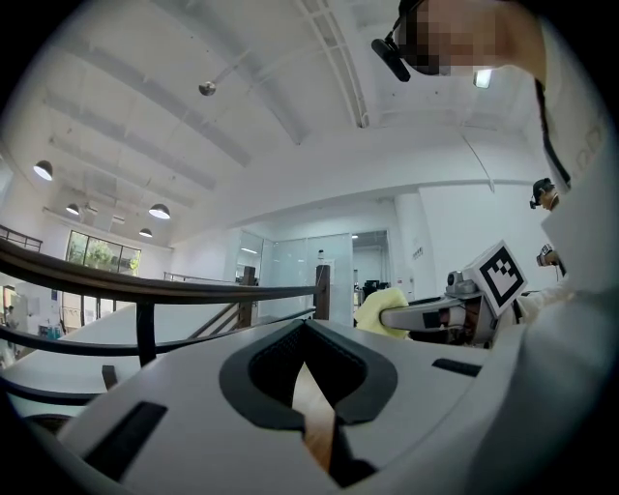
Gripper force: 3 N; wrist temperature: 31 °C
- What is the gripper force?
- 3 N
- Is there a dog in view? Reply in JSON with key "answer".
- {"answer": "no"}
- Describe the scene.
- A fisheye view shows a bright white indoor space with a high ceiling, hanging lamps and a dark railing on the left. A dark gripper is at the bottom over a pale surface, with a yellow item and a device bearing a square marker to the right. A person with a blurred face wearing a head-mounted device leans in at the top right.
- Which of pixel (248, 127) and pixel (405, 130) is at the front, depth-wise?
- pixel (405, 130)
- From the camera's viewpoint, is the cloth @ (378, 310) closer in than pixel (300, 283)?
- yes
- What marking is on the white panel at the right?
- It has a black-and-white square fiducial marker on it.
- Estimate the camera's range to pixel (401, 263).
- 3.28 metres
